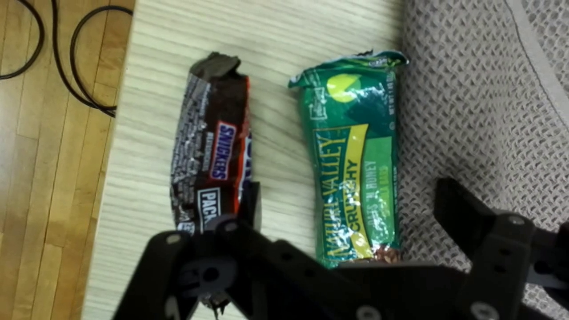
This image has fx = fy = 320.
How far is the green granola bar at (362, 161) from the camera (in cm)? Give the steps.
Real size ≈ 9.4 cm
Endpoints: (345, 57), (377, 249)
Size in the image = sqrt((377 - 345)^2 + (249 - 57)^2) = 195 px
Distance = focal length * real size / size in the image = 320 * 9.4 / 195 = 15.4 cm
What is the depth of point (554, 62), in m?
0.158
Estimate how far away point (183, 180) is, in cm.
14.6
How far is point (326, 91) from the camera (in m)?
0.139
